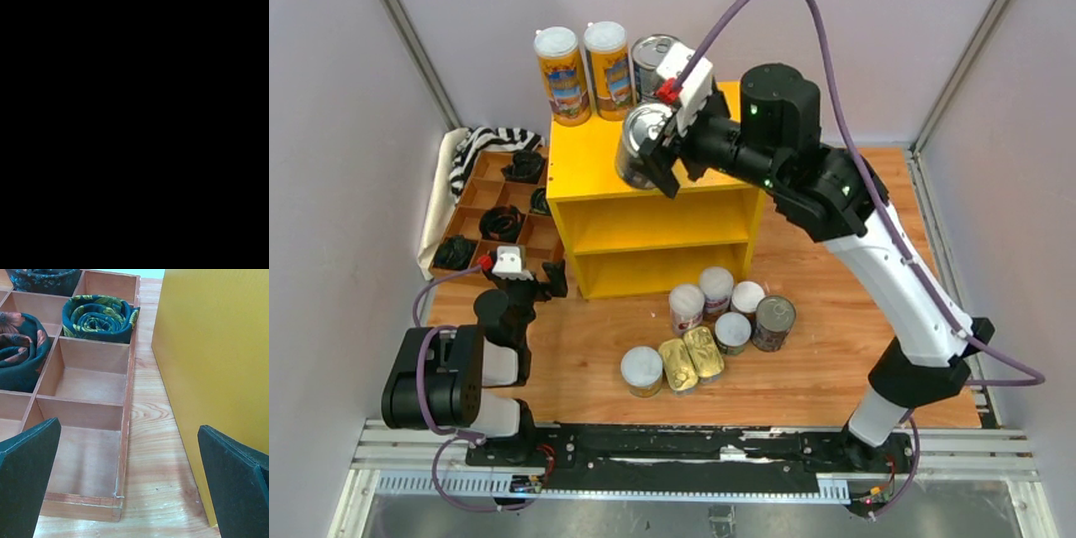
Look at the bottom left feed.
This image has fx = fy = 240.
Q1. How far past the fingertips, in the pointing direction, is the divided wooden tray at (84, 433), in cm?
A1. 4.9

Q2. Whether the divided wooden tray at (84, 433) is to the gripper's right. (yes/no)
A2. No.

